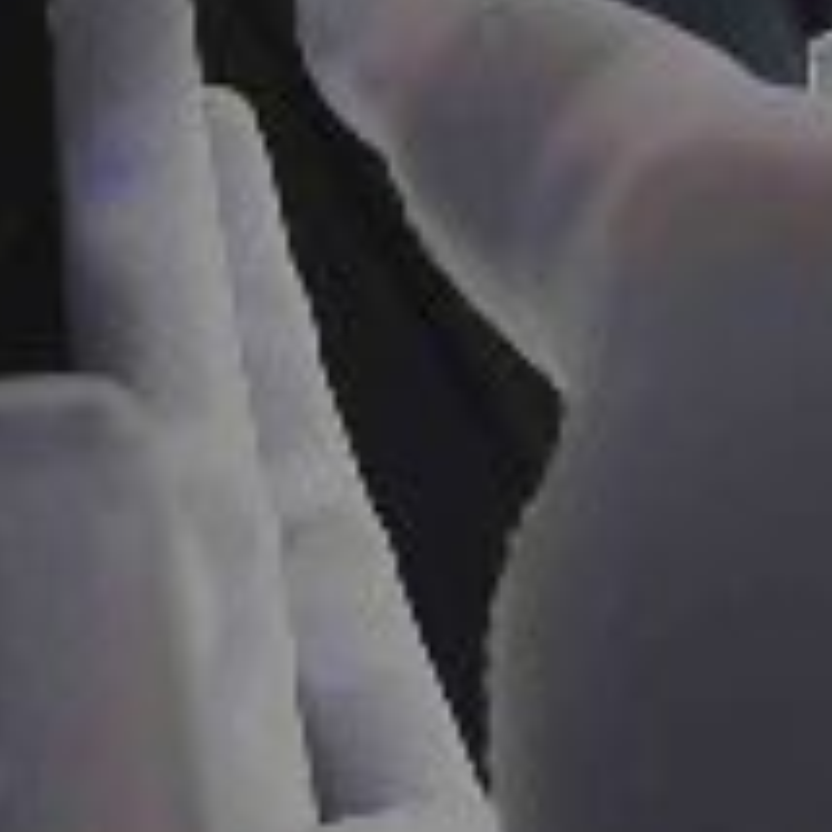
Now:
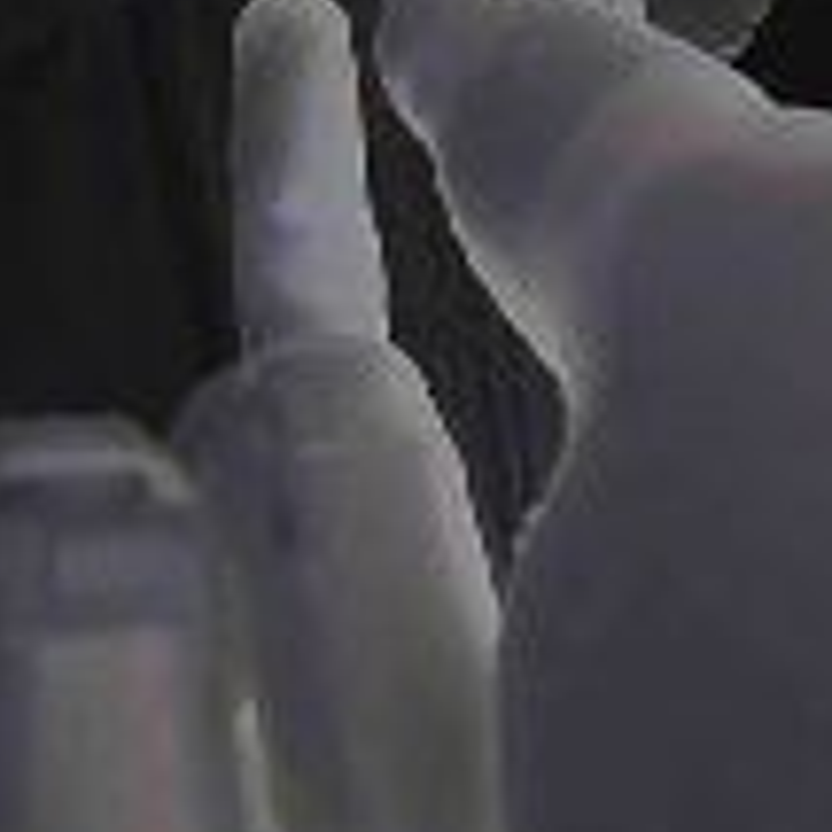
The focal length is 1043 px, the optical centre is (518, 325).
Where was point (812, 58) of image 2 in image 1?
out of view
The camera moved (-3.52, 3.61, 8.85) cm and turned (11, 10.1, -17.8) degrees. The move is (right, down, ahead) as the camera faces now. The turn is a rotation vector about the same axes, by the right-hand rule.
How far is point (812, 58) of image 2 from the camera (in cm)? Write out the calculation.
In image 1: out of view, so can't triangulate
Depth by eye ~ 285.3 cm
